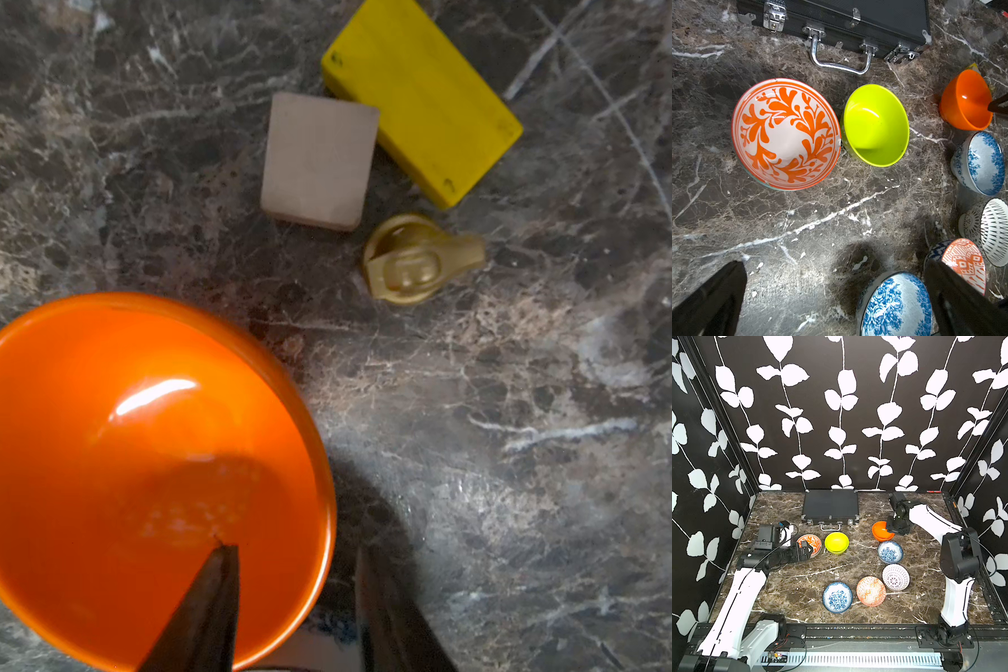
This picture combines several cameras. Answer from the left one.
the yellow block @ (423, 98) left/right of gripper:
Right
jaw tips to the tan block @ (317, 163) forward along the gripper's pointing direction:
5.4 cm
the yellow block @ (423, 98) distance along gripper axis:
7.1 cm
